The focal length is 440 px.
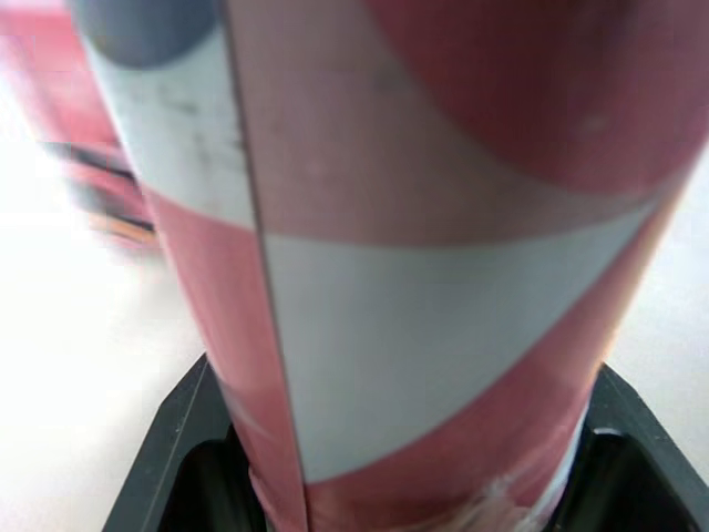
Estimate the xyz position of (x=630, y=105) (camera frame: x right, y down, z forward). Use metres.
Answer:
(0.033, -0.019, 0.052)

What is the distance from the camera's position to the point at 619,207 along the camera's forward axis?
0.213ft

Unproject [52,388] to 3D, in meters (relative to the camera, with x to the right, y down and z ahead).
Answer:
(-0.085, 0.034, 0.121)

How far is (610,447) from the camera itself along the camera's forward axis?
6.3 centimetres

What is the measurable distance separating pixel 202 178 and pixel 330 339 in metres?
0.026

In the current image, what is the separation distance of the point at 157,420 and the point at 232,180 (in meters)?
0.039

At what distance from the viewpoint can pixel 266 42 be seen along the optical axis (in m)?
0.044

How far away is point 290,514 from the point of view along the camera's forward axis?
0.211 ft

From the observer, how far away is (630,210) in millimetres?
73

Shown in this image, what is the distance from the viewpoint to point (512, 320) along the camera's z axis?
0.057 meters

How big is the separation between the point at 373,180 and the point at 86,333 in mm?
125

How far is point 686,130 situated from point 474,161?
0.038 m

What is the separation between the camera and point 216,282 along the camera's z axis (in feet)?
0.198

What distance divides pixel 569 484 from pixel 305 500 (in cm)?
4.0

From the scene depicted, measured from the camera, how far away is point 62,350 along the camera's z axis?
0.130m

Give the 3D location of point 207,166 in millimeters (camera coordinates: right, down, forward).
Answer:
(-18, -12, 53)

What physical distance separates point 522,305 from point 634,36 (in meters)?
0.033

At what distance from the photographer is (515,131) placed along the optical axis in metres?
0.047
